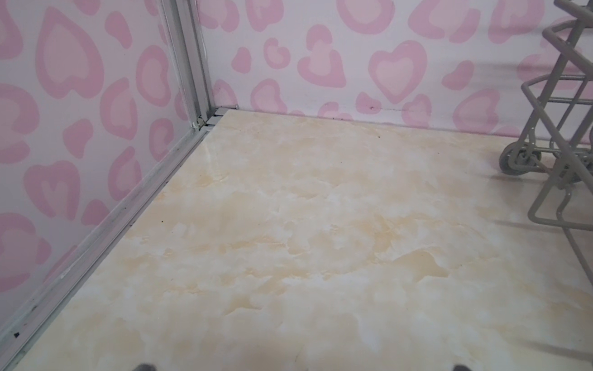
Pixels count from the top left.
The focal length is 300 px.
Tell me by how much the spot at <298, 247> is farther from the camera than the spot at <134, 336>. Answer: About 6 centimetres.
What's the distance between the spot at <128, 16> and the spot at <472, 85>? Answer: About 43 centimetres.
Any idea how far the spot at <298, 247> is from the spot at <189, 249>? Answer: About 10 centimetres.
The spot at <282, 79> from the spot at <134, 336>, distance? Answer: About 37 centimetres.
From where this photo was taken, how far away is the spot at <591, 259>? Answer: About 25 centimetres.
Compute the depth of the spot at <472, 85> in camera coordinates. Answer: About 41 centimetres.
